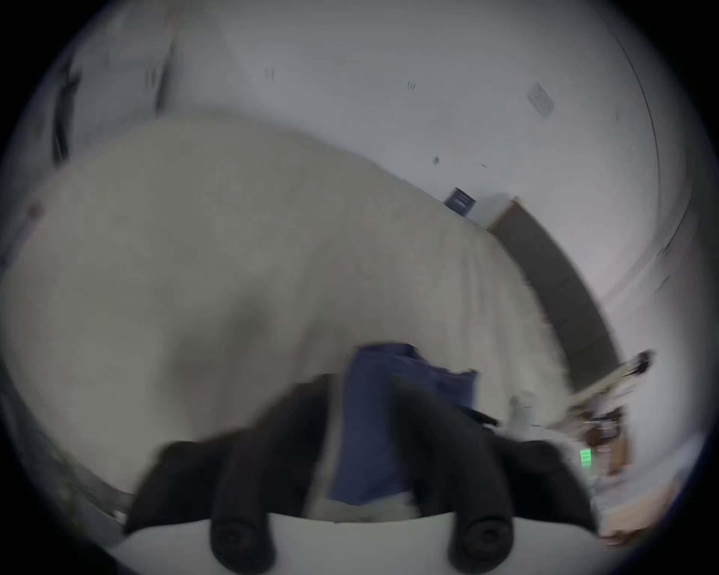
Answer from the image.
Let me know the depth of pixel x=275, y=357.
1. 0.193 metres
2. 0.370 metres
1

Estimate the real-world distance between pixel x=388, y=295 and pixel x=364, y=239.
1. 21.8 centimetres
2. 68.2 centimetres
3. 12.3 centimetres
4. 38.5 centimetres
3

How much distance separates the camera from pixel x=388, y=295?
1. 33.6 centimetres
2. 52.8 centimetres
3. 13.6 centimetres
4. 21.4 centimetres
1

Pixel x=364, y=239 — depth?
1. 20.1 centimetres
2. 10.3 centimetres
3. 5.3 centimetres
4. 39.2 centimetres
4

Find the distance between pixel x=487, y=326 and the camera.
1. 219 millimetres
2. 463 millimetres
2

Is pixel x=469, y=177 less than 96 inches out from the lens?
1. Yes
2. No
1

